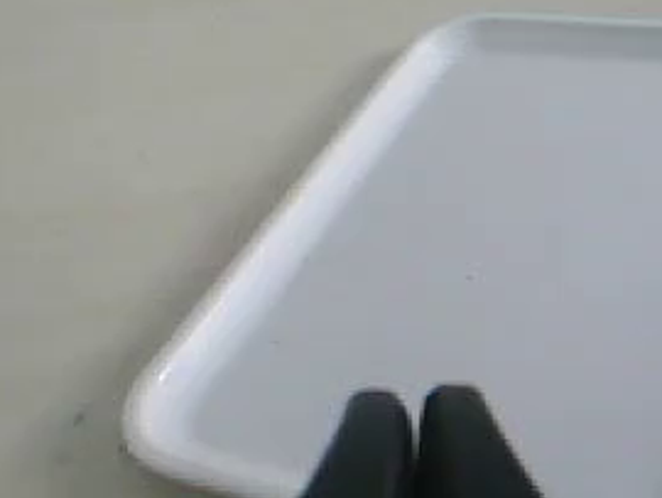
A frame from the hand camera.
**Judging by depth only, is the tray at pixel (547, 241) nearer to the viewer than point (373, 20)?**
yep

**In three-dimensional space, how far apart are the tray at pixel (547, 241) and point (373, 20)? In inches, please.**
7.7

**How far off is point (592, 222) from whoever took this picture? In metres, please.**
0.417

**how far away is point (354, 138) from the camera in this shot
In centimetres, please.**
48.1

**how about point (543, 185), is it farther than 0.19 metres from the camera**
yep

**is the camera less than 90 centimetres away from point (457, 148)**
yep

